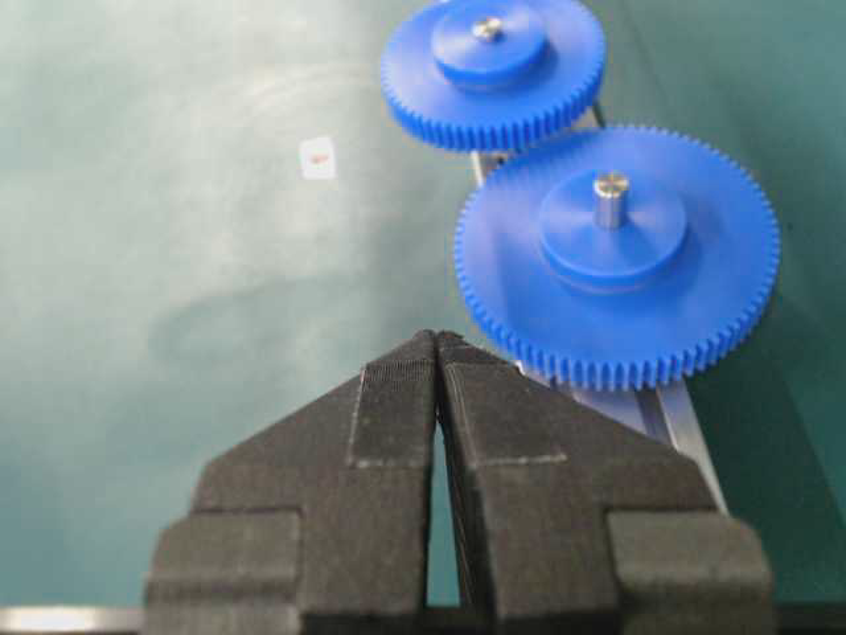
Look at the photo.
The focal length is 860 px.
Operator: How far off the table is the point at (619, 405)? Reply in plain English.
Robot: Its height is 0.7 inches.
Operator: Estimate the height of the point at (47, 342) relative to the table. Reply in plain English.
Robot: Its height is 0.0 inches.
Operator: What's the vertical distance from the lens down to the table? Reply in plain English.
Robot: It's 12.1 inches up.
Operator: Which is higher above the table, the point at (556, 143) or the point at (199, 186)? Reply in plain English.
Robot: It's the point at (556, 143).
